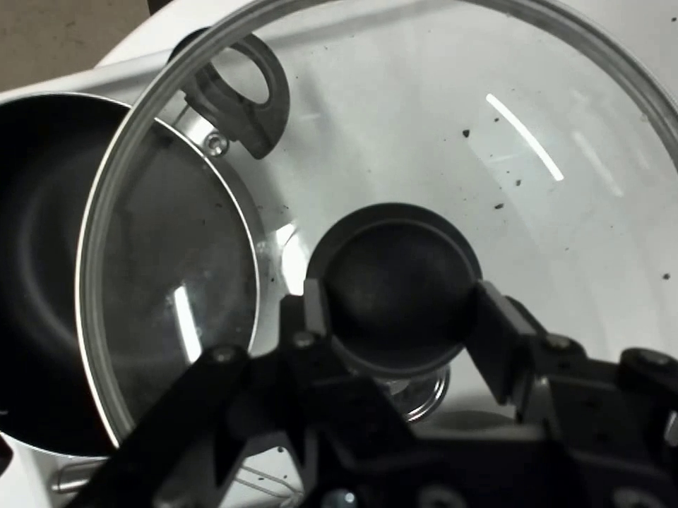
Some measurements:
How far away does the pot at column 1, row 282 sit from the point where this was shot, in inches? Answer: ~16.0 in
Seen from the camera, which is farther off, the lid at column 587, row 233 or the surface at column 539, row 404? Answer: the lid at column 587, row 233
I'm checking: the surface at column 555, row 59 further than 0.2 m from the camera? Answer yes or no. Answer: yes
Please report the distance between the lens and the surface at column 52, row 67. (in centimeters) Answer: ~108.8 cm
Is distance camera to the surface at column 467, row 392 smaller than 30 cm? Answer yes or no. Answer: no
